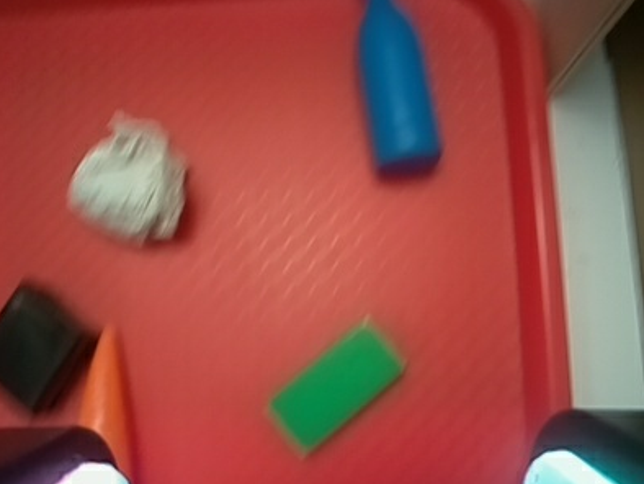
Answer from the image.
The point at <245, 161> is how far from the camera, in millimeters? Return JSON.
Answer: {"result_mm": 275}
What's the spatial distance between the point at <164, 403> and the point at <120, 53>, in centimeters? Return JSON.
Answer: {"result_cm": 18.5}
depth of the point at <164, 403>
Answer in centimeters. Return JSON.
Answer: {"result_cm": 25.4}
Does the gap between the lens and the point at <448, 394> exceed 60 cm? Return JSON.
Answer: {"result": false}
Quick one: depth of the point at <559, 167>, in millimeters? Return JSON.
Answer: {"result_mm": 275}
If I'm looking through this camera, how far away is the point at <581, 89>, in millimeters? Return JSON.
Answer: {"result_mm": 282}
